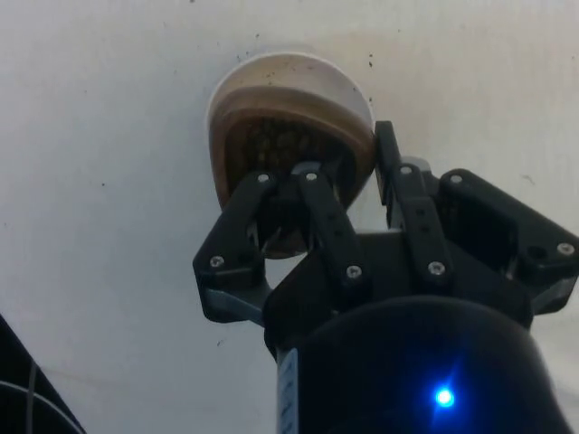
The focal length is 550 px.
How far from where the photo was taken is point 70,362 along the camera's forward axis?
65.5 cm

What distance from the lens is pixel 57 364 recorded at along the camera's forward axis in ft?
2.166

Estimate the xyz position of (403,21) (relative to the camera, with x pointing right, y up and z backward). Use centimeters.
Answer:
(7.7, 14.2, -38.2)

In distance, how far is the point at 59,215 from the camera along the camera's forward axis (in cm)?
51.8

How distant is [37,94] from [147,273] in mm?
197

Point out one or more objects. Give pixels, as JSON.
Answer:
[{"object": "cup", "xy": [288, 136]}]

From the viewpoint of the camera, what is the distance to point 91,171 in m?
0.484

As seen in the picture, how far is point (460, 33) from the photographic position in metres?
0.383

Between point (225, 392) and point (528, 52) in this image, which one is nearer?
point (528, 52)

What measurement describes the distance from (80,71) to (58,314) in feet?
0.960

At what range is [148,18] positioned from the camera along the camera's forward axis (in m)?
0.397

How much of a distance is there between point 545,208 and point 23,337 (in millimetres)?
564

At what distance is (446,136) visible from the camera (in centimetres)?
43.0

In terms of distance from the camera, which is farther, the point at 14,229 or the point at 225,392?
the point at 225,392

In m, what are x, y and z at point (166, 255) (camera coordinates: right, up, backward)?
(-0.121, -0.028, -0.535)

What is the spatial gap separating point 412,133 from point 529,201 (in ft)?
0.385

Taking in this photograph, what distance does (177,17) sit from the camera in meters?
0.395

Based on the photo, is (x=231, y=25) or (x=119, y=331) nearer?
(x=231, y=25)
